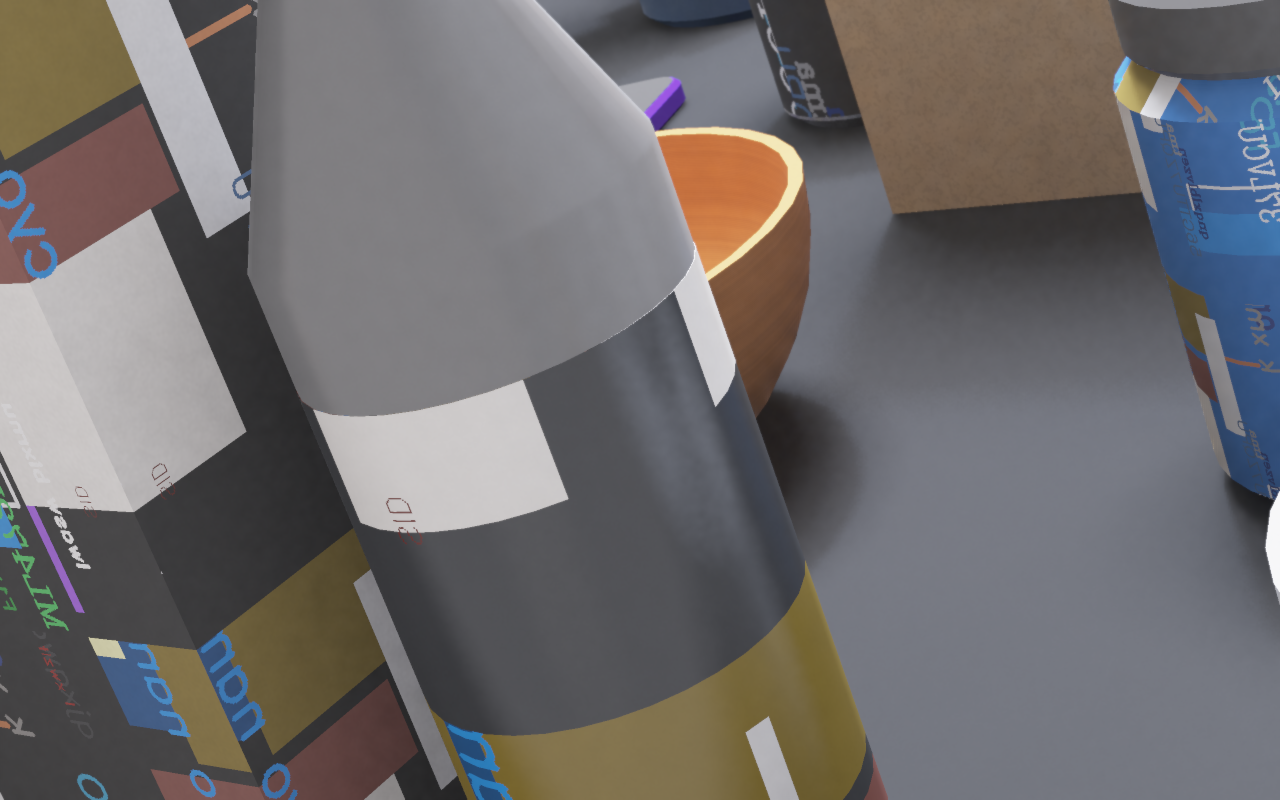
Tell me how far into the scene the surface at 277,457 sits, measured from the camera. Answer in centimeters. roughly 37.0 cm
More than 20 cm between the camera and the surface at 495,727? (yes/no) yes
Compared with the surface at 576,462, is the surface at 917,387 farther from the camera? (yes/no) yes
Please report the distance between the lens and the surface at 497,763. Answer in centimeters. roughly 35.2 cm
